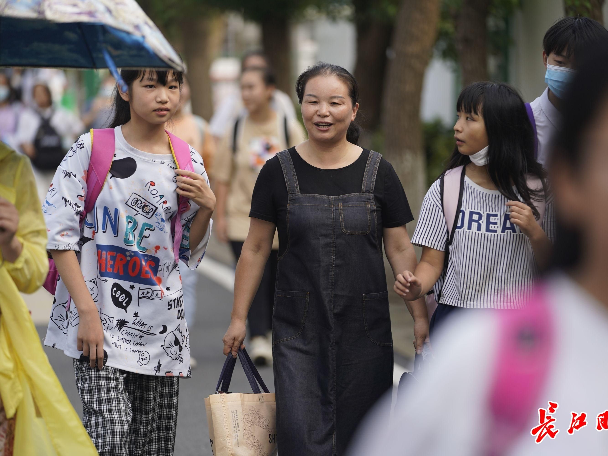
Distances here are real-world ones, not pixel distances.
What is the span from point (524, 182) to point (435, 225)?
481 millimetres

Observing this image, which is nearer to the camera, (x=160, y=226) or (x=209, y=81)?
(x=160, y=226)

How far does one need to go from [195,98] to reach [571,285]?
45.7 m

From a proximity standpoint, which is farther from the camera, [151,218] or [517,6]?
[517,6]

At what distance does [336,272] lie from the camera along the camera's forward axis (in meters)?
6.90

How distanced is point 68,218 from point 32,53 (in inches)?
33.3

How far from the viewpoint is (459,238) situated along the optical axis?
23.2 feet

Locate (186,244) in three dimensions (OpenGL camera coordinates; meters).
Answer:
(-0.49, -0.07, -7.34)

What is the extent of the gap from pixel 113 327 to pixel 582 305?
4736 millimetres

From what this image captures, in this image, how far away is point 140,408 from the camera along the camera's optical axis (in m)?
7.15

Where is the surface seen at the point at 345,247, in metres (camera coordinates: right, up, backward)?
(0.17, -0.08, -6.89)

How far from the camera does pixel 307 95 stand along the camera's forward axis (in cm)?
722

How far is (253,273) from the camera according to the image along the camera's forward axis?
731 centimetres

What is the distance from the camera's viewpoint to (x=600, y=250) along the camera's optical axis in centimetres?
220

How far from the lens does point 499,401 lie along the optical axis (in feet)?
7.28

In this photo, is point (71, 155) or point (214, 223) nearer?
point (71, 155)

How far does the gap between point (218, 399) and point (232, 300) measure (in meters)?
12.2

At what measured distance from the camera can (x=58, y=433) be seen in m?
5.53

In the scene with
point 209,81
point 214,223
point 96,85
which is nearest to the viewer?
point 214,223

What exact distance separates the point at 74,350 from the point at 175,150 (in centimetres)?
96

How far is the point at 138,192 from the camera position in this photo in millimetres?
6892

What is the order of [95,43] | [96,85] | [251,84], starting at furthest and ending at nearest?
[96,85] → [251,84] → [95,43]

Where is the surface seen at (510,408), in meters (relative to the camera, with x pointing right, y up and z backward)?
(0.26, -0.23, -2.21)
